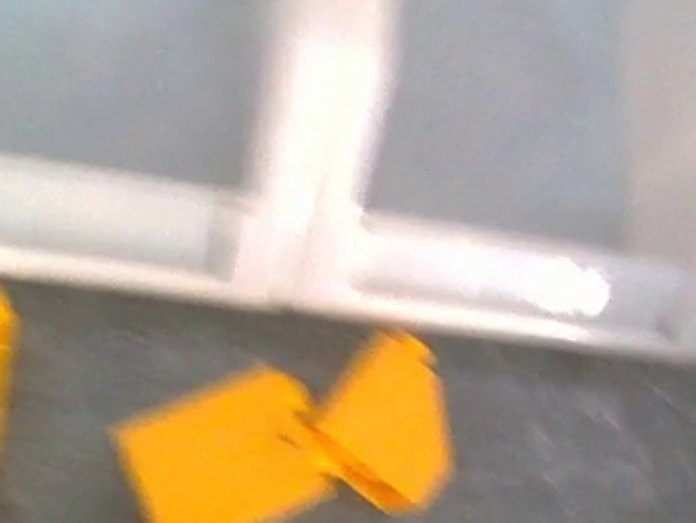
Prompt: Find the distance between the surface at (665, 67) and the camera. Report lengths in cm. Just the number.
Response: 27.2

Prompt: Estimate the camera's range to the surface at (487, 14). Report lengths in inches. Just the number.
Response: 11.6

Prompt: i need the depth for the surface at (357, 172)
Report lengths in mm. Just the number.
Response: 200

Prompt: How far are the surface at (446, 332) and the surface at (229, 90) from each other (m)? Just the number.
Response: 0.093

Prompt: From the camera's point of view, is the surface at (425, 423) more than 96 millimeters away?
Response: Yes.

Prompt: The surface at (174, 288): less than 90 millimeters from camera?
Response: No.

